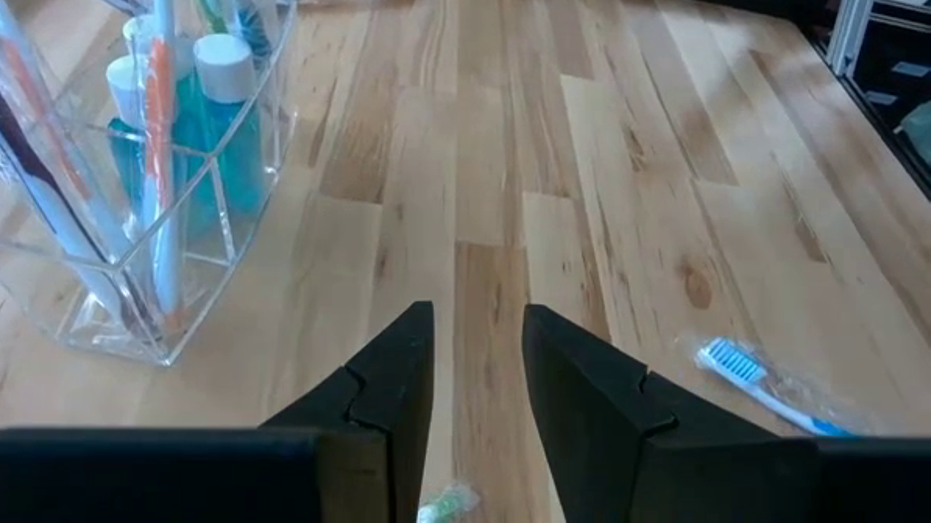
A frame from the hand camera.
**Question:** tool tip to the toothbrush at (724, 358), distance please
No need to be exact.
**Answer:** around 0.22m

